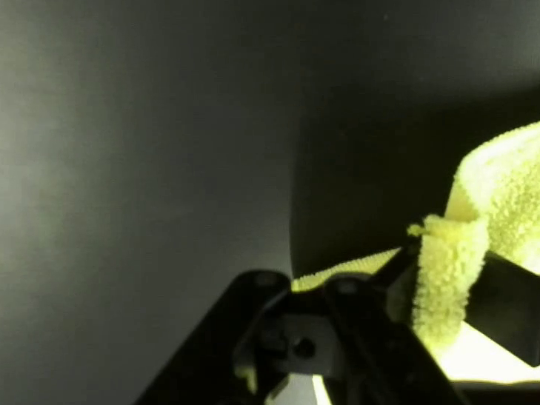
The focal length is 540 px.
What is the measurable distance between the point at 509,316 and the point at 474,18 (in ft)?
0.404

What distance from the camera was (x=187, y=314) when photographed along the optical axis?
256 millimetres

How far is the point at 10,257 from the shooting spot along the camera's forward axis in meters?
0.252

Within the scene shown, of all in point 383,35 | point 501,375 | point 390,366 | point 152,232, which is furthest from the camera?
point 152,232

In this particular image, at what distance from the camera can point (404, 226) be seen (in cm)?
23.3

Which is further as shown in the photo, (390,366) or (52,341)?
(52,341)

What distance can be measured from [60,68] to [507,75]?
176mm

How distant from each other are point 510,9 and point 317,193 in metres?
0.106

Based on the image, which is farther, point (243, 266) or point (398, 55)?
point (243, 266)

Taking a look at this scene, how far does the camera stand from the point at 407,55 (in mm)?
208

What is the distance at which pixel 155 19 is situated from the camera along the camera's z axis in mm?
210

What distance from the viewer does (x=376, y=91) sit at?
0.700 feet

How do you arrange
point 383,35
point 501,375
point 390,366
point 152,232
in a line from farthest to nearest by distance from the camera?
point 152,232
point 383,35
point 501,375
point 390,366

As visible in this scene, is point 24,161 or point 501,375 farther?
point 24,161

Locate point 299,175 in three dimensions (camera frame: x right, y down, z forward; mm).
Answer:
(13, -11, 229)

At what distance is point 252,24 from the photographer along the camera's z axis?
0.681ft

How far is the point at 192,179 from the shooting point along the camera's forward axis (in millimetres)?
233

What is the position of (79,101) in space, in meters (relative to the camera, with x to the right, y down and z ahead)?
(-0.074, -0.040, 0.224)

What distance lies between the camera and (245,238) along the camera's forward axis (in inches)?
9.47

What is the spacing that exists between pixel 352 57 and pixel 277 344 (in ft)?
0.451

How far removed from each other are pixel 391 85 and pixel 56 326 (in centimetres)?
18.4

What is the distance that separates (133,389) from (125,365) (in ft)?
0.047

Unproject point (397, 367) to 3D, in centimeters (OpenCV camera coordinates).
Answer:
(2.2, 2.8, 9.1)
